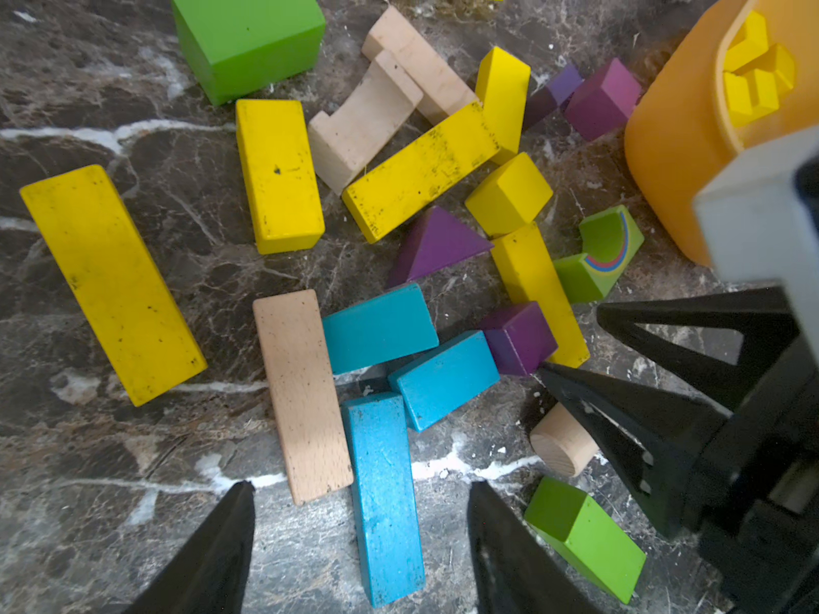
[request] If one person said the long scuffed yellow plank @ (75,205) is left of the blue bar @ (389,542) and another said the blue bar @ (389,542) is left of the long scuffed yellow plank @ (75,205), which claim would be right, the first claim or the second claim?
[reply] The first claim
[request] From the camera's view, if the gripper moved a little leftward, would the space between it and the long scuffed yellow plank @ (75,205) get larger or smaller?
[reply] Smaller
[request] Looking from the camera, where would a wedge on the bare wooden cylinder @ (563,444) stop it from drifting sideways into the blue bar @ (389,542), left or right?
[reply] Left
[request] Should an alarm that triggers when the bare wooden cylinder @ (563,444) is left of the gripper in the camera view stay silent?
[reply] Yes
